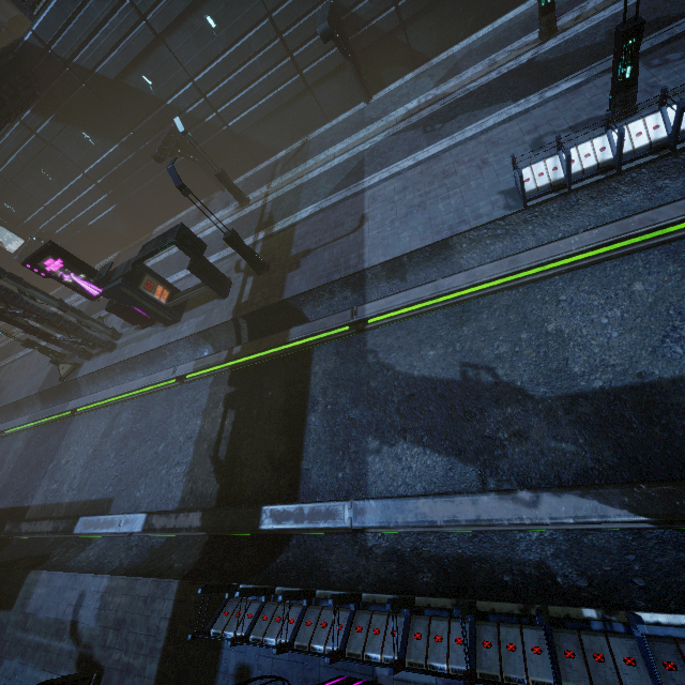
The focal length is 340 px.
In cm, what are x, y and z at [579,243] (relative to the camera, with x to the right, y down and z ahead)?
(663, -277, 958)

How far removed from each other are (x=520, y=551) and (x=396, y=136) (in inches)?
695

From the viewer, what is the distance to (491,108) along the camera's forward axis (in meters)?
14.2

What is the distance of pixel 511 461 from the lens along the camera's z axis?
835 cm

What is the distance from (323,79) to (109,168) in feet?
56.2

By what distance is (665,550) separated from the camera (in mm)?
6254

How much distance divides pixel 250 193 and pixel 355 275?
13.8 metres

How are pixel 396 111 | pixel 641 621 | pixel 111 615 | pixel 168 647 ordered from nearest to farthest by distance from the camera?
pixel 641 621
pixel 168 647
pixel 111 615
pixel 396 111

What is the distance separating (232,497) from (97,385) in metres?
14.9

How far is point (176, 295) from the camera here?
1847 centimetres

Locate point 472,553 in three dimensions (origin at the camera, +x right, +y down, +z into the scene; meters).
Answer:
(2.89, 4.70, 7.62)

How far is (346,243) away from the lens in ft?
47.6

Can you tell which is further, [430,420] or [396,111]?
[396,111]

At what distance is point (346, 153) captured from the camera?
62.0ft

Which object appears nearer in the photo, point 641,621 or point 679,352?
point 641,621

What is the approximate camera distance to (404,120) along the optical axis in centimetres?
1753

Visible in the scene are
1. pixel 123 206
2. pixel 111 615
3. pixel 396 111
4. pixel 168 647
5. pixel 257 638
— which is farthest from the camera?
pixel 123 206

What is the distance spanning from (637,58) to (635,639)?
13494mm

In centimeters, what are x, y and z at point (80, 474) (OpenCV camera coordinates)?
(-1355, 684, 1773)

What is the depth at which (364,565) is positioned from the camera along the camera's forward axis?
27.7 feet

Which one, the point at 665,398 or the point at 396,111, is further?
the point at 396,111

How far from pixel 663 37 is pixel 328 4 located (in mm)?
14285

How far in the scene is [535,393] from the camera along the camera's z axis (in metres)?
8.86
